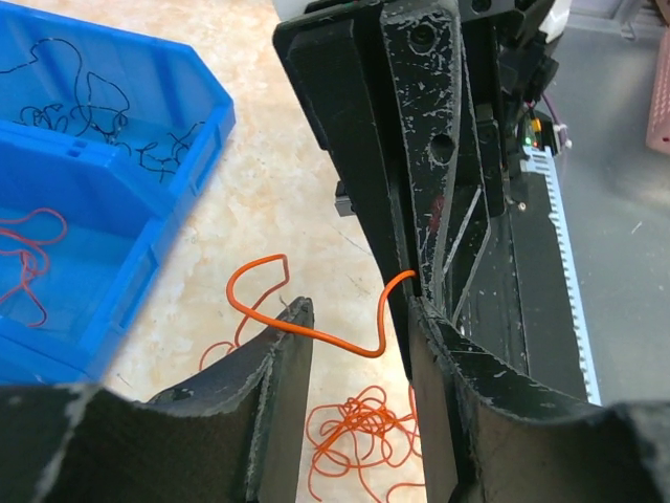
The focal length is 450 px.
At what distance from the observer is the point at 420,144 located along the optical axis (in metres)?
0.14

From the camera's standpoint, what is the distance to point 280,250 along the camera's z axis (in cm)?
46.5

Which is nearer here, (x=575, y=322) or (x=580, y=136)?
(x=575, y=322)

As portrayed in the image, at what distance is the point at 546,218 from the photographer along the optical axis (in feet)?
1.64

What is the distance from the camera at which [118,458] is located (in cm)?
4.0

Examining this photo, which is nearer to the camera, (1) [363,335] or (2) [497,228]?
(1) [363,335]

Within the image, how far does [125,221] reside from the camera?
0.43 metres

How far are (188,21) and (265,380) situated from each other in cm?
69.0

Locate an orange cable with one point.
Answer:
(324,337)

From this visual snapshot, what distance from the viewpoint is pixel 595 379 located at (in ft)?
1.34

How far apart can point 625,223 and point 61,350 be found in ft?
1.87

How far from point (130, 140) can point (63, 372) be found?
285 mm

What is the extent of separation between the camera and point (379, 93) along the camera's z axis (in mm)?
143

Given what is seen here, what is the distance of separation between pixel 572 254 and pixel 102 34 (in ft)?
1.75

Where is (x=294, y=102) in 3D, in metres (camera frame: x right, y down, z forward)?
(-0.050, -0.189, 0.577)

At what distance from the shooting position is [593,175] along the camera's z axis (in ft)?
1.77

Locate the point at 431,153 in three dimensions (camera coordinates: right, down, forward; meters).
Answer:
(0.031, -0.031, 0.141)

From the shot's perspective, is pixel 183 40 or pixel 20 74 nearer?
pixel 20 74
